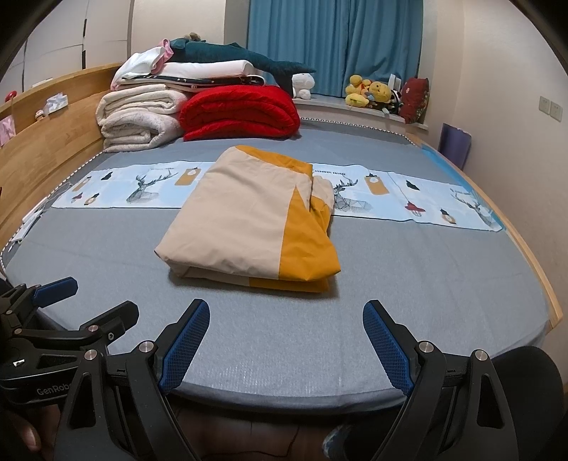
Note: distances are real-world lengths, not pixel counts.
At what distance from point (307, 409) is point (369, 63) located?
2.390 metres

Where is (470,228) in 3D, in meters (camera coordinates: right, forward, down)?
(0.590, 0.508, -0.039)

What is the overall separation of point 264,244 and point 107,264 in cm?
35.3

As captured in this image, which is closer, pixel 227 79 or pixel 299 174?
pixel 299 174

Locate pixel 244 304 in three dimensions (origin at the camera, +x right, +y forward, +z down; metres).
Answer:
(-0.061, 0.323, 0.098)

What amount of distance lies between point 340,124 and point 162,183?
1.163 m

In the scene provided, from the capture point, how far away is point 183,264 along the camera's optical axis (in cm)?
30.7

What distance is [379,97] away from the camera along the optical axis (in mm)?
1180

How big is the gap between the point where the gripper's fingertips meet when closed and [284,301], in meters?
0.208

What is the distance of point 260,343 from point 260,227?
18.2 centimetres

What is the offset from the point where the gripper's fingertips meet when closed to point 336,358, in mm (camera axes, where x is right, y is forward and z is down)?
(69, 132, 123)

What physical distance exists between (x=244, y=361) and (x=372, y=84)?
5.553 ft

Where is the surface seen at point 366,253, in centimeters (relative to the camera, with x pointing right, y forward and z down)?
(16.1, 41.4, 2.5)

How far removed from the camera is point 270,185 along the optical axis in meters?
0.440

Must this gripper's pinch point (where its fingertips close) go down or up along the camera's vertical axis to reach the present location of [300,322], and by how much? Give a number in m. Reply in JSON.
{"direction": "down", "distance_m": 0.082}

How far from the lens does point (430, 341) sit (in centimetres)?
26.8

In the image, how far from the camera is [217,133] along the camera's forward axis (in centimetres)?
89.8

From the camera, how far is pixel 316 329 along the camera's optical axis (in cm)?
29.6

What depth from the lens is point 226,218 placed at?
36.5 centimetres

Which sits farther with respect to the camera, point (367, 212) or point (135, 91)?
point (135, 91)

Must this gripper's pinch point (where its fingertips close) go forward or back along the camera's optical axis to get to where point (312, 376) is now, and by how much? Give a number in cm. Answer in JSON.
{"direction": "forward", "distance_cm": 11.4}

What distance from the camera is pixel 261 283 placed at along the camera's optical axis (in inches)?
13.21

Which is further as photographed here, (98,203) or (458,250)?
(98,203)

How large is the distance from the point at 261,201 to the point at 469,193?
2.935 ft

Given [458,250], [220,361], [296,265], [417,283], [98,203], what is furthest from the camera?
[98,203]

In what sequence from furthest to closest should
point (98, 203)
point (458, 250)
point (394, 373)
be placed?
point (98, 203), point (458, 250), point (394, 373)

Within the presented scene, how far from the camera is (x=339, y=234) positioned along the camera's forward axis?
452mm
